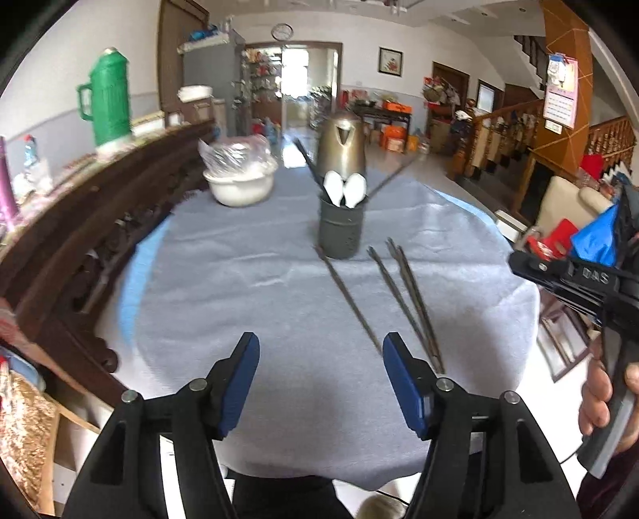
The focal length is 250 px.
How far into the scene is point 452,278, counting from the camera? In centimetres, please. 39 centimetres.
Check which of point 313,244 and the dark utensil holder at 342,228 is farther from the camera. Point 313,244.
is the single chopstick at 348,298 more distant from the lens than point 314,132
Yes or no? No.
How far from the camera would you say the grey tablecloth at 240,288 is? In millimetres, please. 358 millimetres.
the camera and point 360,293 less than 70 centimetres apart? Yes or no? Yes.
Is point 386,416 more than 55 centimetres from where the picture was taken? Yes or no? No.
